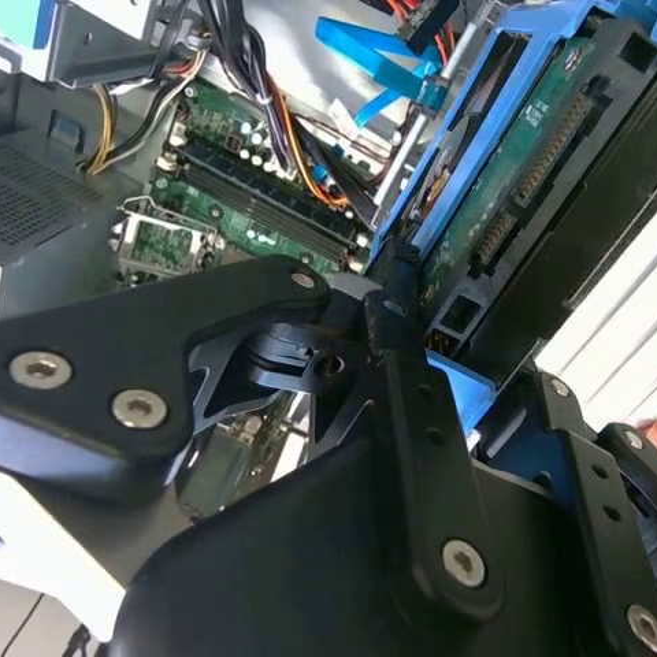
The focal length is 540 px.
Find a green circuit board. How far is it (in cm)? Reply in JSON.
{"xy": [529, 133], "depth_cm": 11.6}
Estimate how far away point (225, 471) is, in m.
0.43
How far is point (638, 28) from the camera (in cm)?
9.6
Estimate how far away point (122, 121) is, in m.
0.38
